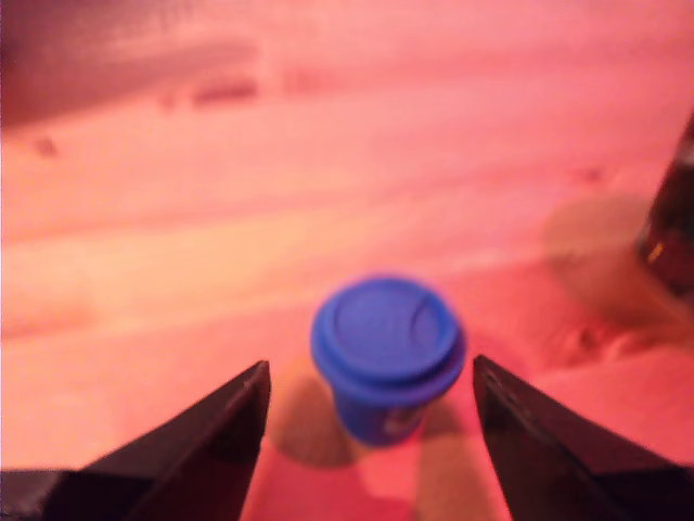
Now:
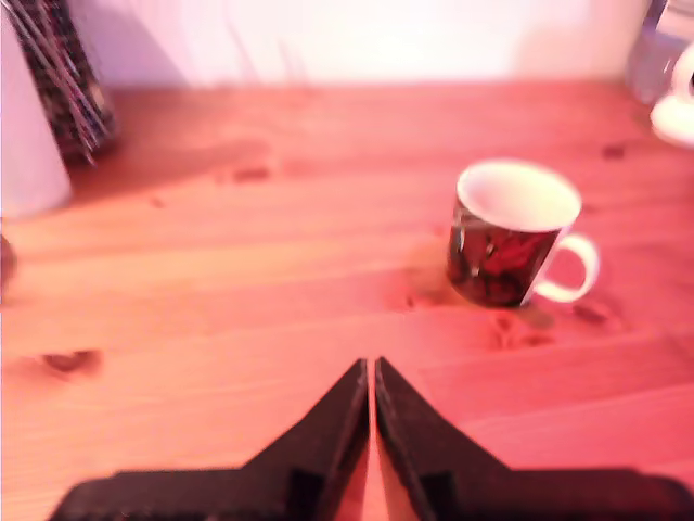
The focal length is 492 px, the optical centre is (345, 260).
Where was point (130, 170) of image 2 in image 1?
[8, 96]
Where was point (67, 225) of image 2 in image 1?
out of view
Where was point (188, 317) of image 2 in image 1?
[72, 412]
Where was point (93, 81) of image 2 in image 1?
out of view
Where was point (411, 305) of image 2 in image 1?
[590, 348]
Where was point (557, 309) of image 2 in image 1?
out of view
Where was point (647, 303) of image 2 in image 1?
out of view
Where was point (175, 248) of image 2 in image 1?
[66, 237]
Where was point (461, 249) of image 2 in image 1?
out of view
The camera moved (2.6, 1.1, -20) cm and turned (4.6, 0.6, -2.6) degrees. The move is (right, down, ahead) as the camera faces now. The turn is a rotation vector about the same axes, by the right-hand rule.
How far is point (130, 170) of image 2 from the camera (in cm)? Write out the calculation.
Match in image 1: (8, 96)
Lens distortion: small
Without the rotation = (8, 96) rotated by (-4.6, -0.6, 2.6) degrees = (15, 123)
Shift in x = 15 − 130 = -115 px
Pixels from centre = 15 − 345 = -330 px
Depth = (focal length × move right − pixels from centre × move ahead) ÷ shift = (492 × 2.6 − (-330) × (-20)) ÷ (-115) = (1279.2 − 6600) ÷ (-115) = -5320.8 ÷ (-115) = 46.3 cm
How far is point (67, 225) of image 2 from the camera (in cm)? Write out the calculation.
Match in image 1: out of view, so can't triangulate
Depth by eye ≈ 39.5 cm
